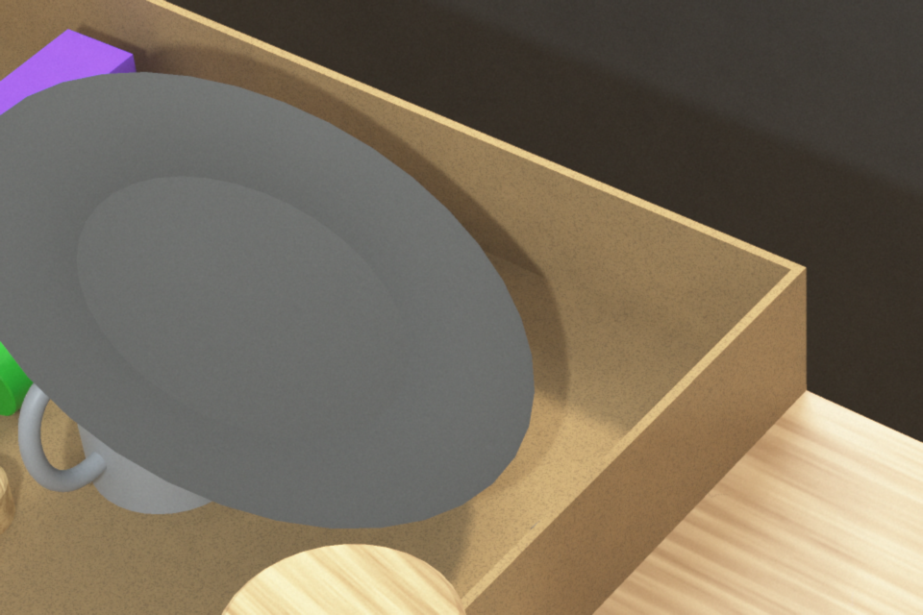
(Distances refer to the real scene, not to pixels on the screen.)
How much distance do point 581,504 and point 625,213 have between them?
0.191 meters

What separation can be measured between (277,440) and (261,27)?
0.871 metres

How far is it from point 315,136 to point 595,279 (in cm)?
15.2

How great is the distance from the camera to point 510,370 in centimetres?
123.8

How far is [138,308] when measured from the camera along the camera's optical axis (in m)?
1.174

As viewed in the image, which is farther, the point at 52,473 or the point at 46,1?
the point at 46,1

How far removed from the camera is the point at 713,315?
1.291 meters

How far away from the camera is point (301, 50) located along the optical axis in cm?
196.8

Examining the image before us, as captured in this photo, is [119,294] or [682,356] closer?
[119,294]

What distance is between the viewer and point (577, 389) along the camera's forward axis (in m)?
1.296

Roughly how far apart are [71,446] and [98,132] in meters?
0.157

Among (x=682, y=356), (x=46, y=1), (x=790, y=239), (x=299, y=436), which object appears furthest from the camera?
(x=790, y=239)

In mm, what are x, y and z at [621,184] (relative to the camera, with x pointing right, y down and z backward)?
(105, -80, -1822)

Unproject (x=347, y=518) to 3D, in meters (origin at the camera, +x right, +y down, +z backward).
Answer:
(-0.046, 0.085, -1.125)

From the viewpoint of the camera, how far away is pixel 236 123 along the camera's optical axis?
4.199 feet

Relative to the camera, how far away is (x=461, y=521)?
1238 mm

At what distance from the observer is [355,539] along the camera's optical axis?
1.235 metres

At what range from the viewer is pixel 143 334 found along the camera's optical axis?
3.820 feet

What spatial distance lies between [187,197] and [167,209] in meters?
0.015

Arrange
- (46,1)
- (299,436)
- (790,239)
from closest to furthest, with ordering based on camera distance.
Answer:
(299,436) → (46,1) → (790,239)

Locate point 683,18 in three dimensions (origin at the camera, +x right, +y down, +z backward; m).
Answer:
(0.135, -0.176, -1.692)

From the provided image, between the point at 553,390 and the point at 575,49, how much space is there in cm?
52.0

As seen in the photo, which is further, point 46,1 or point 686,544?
point 46,1
